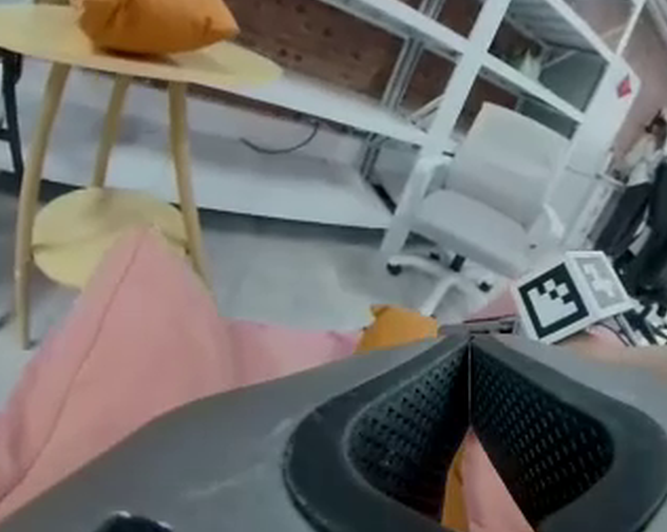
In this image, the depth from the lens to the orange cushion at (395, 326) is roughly 0.47 m.
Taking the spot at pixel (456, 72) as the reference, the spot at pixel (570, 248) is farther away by 1.29 m.
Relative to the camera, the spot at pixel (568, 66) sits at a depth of 1.39 m.
